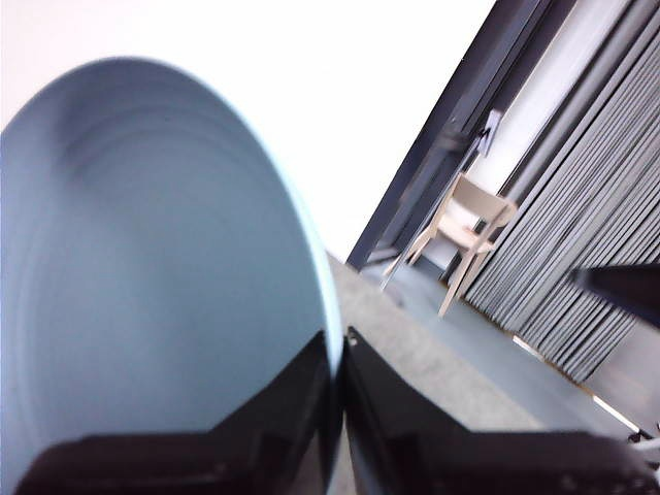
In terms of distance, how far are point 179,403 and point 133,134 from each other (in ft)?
0.34

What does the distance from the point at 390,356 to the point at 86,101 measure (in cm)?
64.0

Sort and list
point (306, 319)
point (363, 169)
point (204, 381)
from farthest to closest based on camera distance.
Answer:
point (363, 169) > point (204, 381) > point (306, 319)

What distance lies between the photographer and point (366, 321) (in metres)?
0.81

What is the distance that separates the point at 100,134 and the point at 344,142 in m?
1.00

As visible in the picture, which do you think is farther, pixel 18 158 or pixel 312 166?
pixel 312 166

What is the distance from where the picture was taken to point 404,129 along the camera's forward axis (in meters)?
1.35

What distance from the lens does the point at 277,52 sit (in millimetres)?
797

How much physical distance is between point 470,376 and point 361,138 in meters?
0.66

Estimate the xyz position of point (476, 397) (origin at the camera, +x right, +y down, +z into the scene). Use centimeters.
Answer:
(22.9, 24.6, 77.3)

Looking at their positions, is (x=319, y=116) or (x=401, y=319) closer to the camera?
(x=401, y=319)

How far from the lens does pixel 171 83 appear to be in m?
0.16

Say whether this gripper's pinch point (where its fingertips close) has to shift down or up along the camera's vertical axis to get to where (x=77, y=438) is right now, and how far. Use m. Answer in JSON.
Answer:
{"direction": "down", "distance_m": 0.043}

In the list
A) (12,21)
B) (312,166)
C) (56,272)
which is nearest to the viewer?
(56,272)

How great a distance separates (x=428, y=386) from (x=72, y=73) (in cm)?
66.8

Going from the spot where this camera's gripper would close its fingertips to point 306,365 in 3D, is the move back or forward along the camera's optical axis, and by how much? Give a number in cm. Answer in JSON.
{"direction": "back", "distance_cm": 1.8}

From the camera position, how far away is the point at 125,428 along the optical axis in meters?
0.18

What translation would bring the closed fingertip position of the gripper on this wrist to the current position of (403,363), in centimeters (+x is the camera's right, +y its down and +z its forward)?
(10.4, 15.5, 62.5)

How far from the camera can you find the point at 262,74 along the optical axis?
2.642 feet

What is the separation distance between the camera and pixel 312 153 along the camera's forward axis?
1.08 metres

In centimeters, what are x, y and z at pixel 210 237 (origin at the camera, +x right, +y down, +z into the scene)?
(-4.6, -0.4, 17.0)

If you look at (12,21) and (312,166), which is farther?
(312,166)

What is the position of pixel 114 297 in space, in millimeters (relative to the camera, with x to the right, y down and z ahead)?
(-90, 20, 191)

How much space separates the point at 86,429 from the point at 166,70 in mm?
141

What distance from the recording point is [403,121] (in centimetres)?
131.4

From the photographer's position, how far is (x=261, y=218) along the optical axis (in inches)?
6.15

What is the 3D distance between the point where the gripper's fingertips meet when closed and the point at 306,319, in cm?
2.6
